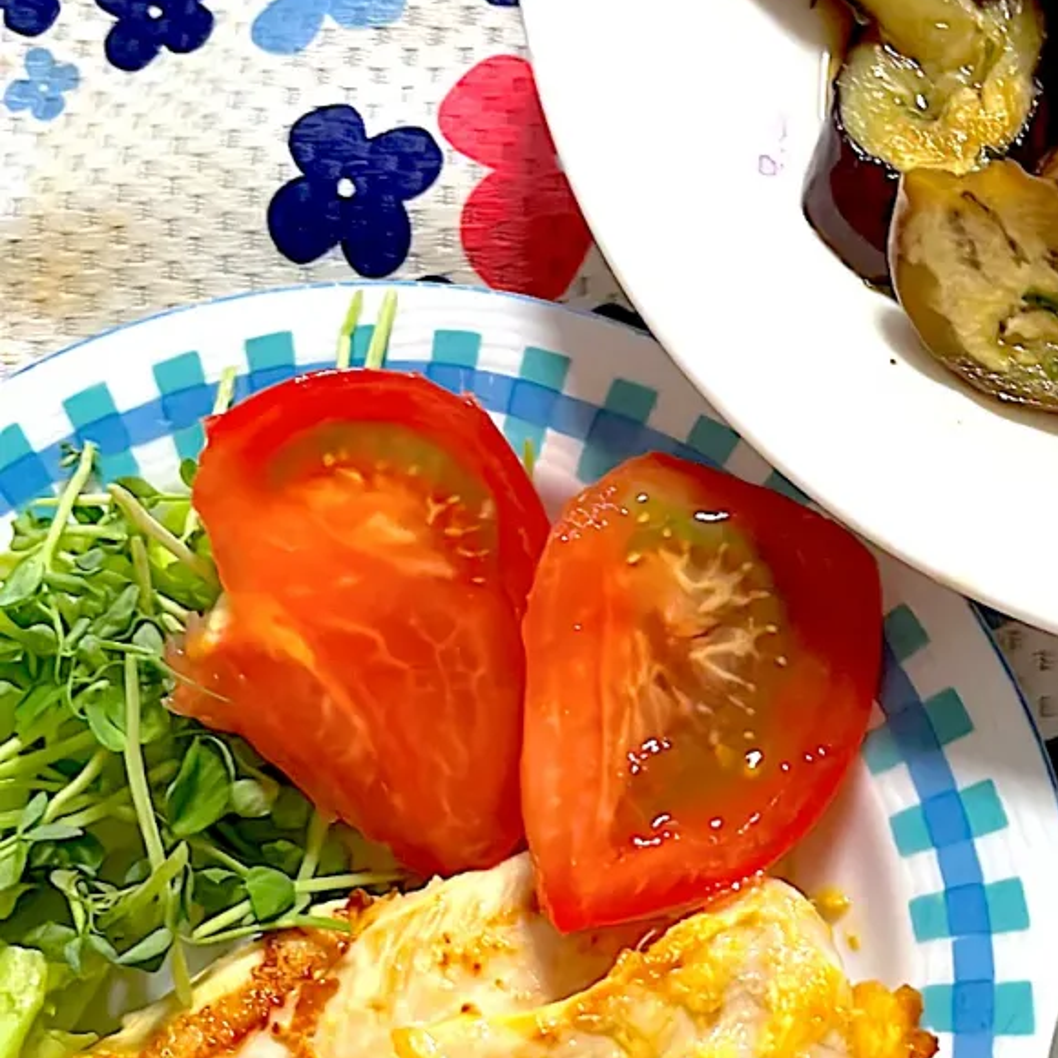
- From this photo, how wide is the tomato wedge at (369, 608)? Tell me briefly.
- Width-wise, the tomato wedge at (369, 608) comes in at 1.8 in.
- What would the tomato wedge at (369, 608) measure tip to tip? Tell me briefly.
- The real-world length of the tomato wedge at (369, 608) comes to approximately 2.6 in.
